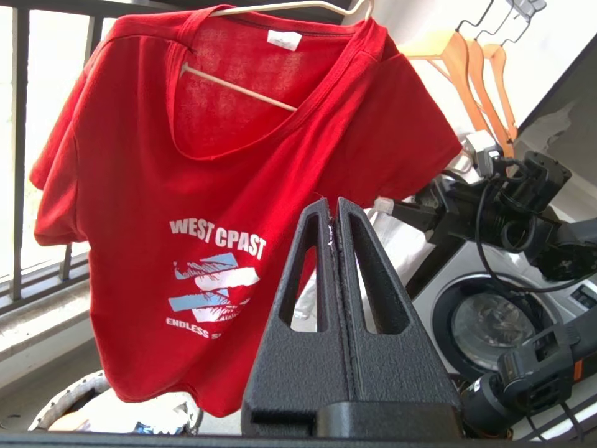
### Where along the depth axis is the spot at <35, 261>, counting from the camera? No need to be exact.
Approximately 109cm.

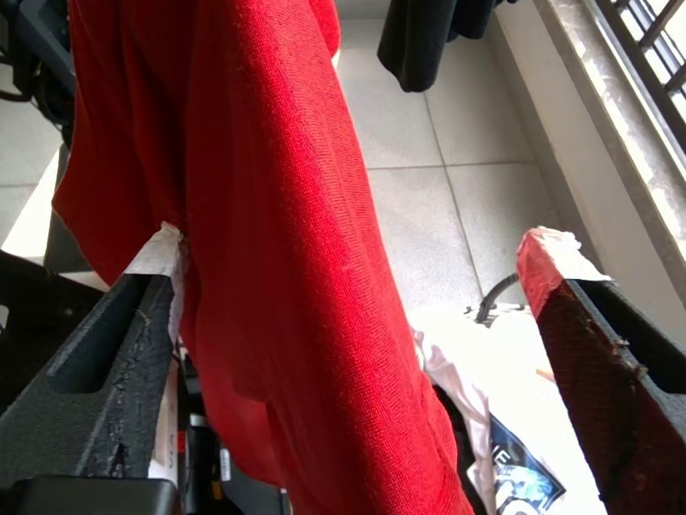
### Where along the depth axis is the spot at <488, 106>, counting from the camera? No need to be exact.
Approximately 145cm.

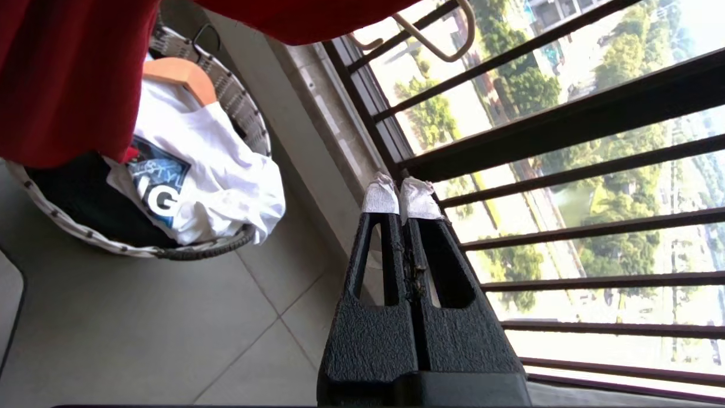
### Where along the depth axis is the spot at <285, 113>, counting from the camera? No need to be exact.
Approximately 96cm.

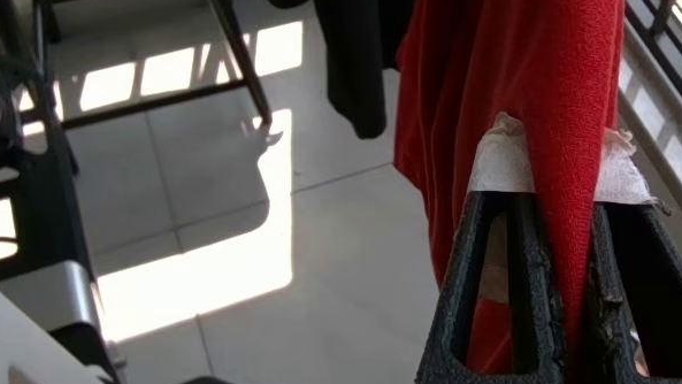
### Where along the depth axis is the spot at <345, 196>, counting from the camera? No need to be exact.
Approximately 158cm.

